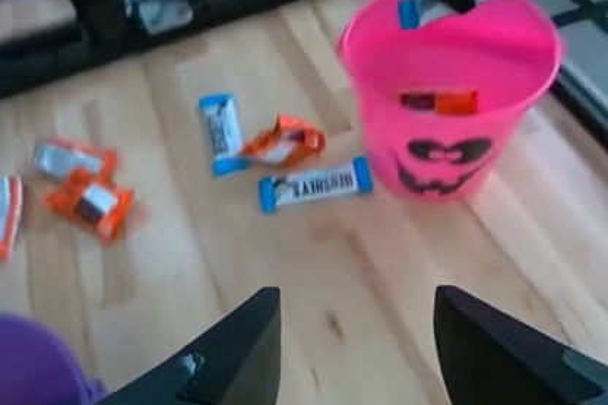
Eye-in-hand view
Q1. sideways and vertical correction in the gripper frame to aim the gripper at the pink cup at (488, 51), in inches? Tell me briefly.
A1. Go 4.7 inches to the right and 2.2 inches up.

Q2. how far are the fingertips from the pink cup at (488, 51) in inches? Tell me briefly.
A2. Approximately 13.4 inches.

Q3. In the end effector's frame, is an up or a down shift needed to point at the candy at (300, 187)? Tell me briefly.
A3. You'd move down.

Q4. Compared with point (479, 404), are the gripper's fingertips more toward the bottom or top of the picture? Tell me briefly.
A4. The gripper's fingertips are nearer the top of the picture than point (479, 404).

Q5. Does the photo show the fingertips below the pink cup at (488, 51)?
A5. Yes.

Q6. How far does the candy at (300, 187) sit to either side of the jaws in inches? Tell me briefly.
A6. About 1.3 inches to the left, I think.

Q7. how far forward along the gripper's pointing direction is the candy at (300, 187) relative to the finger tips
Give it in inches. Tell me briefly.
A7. 11.5 inches more.

